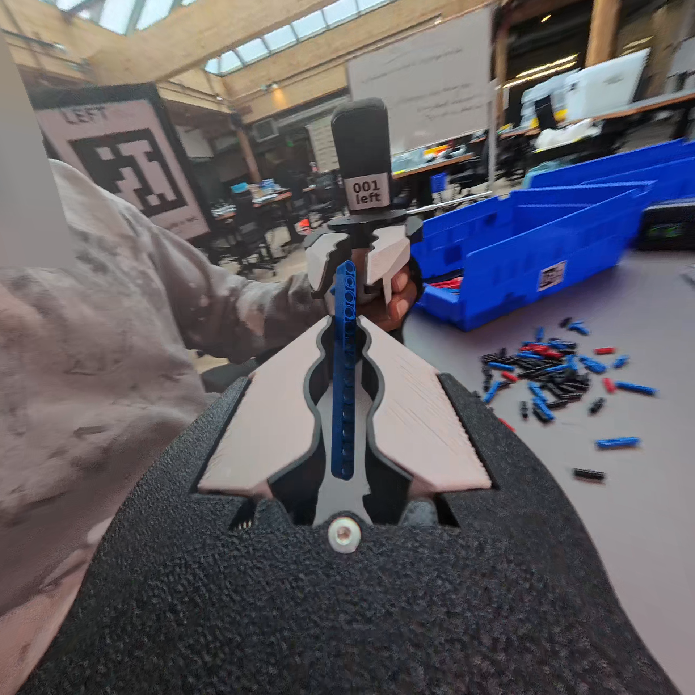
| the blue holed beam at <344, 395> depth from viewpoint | 13.7cm |
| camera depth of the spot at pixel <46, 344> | 21.0cm |
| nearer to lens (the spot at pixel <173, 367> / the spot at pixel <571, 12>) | the spot at pixel <173, 367> |
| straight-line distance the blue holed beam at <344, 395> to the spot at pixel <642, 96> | 544.0cm |
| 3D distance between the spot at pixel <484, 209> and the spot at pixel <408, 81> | 206.4cm |
